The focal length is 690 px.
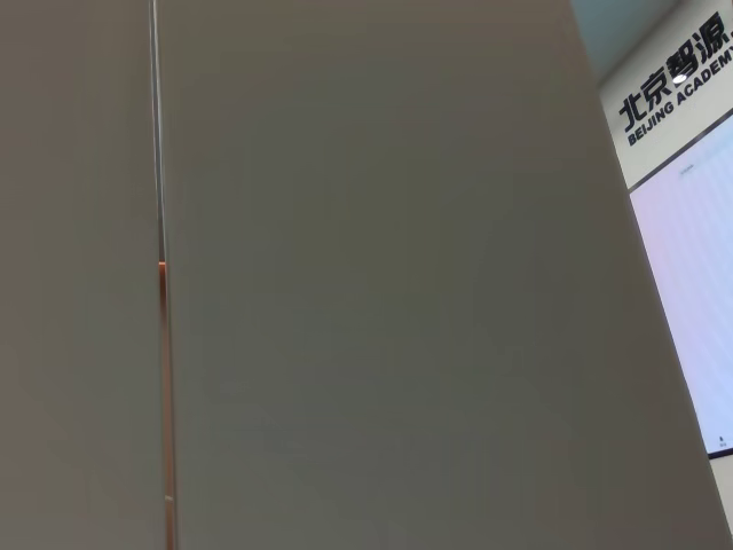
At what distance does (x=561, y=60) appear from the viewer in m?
0.637

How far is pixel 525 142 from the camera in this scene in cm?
58.4

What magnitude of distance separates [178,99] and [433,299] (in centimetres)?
22.7

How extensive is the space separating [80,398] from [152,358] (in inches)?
1.73

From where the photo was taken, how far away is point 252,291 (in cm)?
45.0

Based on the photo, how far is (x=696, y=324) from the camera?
212.07 inches

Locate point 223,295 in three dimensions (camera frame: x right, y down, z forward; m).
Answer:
(-0.096, 0.012, 0.443)

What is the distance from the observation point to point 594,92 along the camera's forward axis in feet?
2.088

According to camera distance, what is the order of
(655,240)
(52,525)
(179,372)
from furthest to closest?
(655,240) > (179,372) > (52,525)

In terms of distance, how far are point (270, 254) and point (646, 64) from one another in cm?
659.7

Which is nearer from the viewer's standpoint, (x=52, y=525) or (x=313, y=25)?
(x=52, y=525)

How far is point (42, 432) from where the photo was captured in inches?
14.92

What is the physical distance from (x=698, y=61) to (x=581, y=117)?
598.2 centimetres

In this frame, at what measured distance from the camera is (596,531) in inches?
18.79

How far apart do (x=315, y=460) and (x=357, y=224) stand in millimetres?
168

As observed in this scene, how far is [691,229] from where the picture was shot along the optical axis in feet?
18.298

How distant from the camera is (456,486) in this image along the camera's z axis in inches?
17.79

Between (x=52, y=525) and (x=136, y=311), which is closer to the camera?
(x=52, y=525)

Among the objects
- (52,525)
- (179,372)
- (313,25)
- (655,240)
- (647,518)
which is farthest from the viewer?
(655,240)

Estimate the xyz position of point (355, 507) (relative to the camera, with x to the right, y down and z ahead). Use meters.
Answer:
(-0.011, 0.140, 0.423)

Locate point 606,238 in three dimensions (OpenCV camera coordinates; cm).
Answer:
(19.2, -3.1, 57.7)

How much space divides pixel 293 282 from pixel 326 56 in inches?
7.65

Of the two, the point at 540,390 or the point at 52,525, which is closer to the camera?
the point at 52,525
